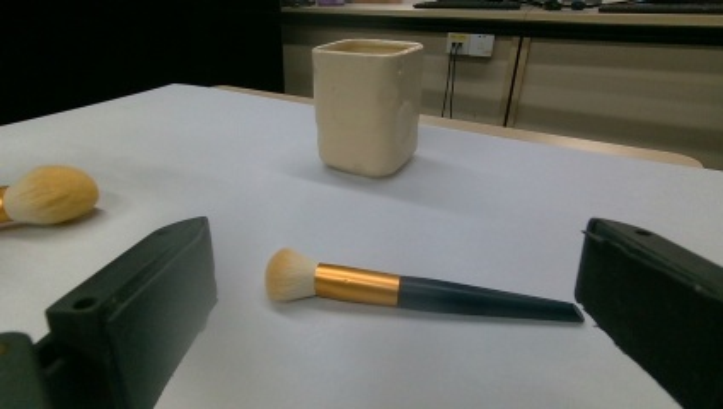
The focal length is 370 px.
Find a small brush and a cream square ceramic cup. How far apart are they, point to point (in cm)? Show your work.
Small brush: pixel (52, 196), depth ≈ 26.9 cm
Cream square ceramic cup: pixel (367, 70), depth ≈ 28.8 cm
Difference in the image plane ≈ 25.2 cm
Depth difference = 28.8 − 26.9 = 1.9 cm
Straight-line distance = √(difference in the image plane² + depth difference²) = √(25.2² + 1.9²) = 25.3 cm
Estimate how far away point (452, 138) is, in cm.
42.7
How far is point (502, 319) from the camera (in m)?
0.20
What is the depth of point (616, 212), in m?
0.29
